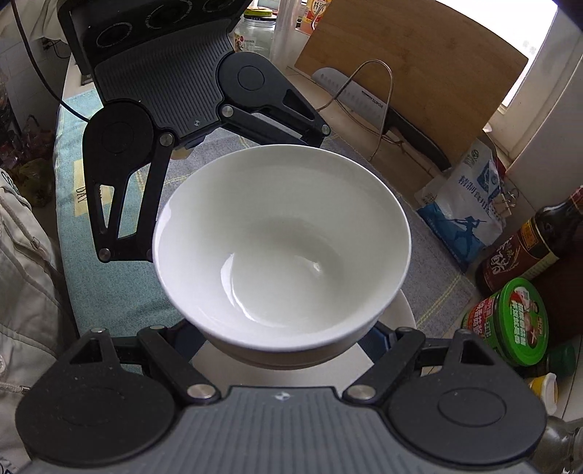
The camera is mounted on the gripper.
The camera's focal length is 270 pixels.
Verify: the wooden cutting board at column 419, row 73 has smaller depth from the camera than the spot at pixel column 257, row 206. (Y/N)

N

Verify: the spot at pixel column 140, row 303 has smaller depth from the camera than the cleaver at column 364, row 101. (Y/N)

Y

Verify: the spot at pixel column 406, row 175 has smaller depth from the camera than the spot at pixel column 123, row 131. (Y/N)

N

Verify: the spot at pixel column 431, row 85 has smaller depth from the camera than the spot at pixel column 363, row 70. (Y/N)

Y

